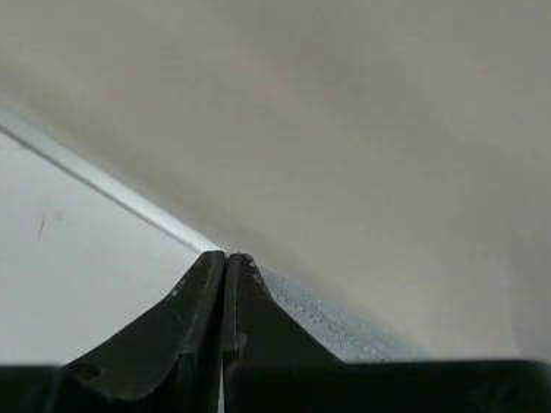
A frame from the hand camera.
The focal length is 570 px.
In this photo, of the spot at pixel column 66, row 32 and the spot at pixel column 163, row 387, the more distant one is the spot at pixel column 66, row 32.
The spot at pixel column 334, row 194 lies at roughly 54.6 cm from the camera.
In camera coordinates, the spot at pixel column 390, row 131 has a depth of 47.4 cm.
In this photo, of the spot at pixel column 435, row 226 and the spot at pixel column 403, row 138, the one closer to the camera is the spot at pixel column 403, row 138.
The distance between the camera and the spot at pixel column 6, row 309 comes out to 45.5 cm.
